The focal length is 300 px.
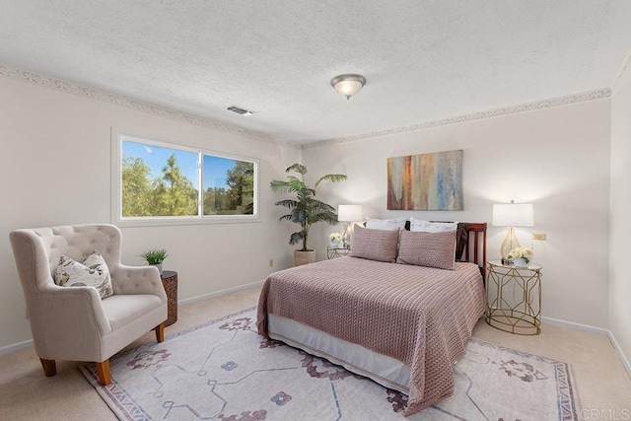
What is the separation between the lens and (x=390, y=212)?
446 cm

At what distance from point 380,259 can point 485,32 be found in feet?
7.69

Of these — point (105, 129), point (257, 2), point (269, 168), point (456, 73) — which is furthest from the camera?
point (269, 168)

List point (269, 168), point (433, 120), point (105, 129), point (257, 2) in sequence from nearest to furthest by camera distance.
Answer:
point (257, 2) → point (105, 129) → point (433, 120) → point (269, 168)

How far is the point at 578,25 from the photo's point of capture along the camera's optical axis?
6.27 feet

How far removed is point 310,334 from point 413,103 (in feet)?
8.74

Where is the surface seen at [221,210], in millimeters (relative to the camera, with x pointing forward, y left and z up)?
(4395, 1386, 0)

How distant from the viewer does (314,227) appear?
5387mm

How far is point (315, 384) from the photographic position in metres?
2.12

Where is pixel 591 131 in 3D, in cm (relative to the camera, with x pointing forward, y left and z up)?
(303, -280, 80)

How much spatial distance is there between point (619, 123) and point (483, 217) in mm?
1470

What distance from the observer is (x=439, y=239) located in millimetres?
3193

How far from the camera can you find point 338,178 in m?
4.85

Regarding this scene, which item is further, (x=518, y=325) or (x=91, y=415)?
(x=518, y=325)

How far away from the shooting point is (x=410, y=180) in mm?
4219

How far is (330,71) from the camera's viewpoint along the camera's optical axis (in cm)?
260

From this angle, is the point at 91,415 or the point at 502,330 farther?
the point at 502,330

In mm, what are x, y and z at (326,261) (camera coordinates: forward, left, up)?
(3441, -131, -591)

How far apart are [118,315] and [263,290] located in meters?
1.16

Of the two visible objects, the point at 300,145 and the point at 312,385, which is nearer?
the point at 312,385

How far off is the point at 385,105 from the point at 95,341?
11.2ft

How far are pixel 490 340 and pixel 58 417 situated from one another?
335 centimetres

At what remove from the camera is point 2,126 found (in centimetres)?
254
